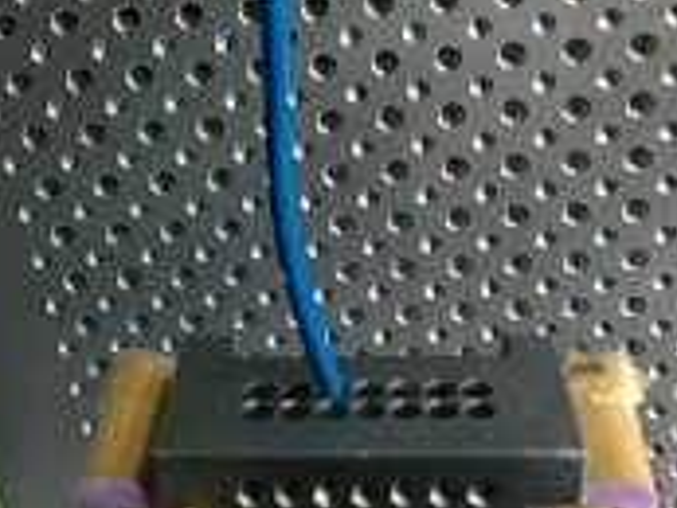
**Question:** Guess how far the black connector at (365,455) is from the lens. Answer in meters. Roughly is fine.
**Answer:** Looks like 0.11 meters.

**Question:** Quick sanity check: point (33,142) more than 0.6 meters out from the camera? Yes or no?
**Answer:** no

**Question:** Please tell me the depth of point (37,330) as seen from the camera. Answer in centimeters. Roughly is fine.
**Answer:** 44 centimeters.

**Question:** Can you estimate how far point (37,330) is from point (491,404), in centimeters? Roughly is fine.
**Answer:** Straight line: 35 centimeters.

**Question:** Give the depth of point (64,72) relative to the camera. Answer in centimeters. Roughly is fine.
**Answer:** 38 centimeters or so.

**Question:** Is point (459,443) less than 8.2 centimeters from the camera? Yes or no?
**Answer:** no

